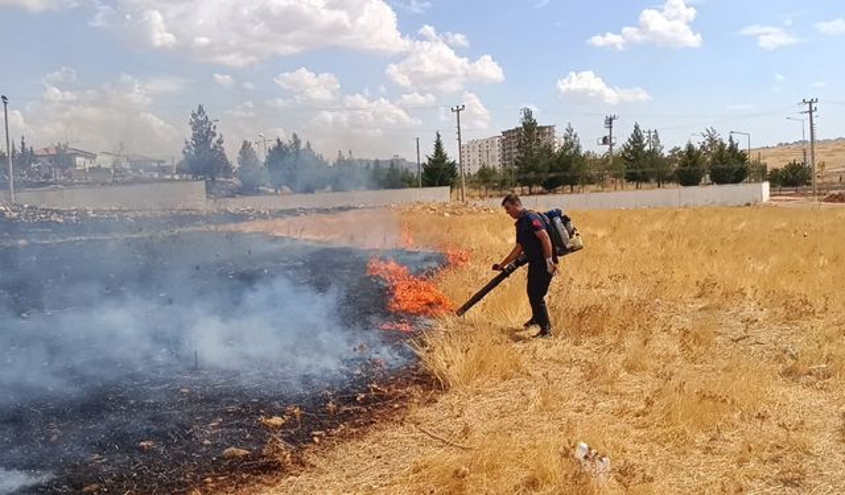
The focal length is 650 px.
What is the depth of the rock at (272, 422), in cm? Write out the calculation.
Edge pixels: (259, 420), (286, 420)
Actual size ≈ 21.4 cm
Apparent size = 286 - 259 = 27 px
Distance = focal length · actual size / apparent size = 650 · 21.4 / 27 = 515.2 cm
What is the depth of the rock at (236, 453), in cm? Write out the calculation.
Edge pixels: (223, 451), (249, 454)
Actual size ≈ 19.2 cm
Apparent size = √((249 - 223)² + (454 - 451)²) = 26 px
Distance = focal length · actual size / apparent size = 650 · 19.2 / 26 = 480.0 cm
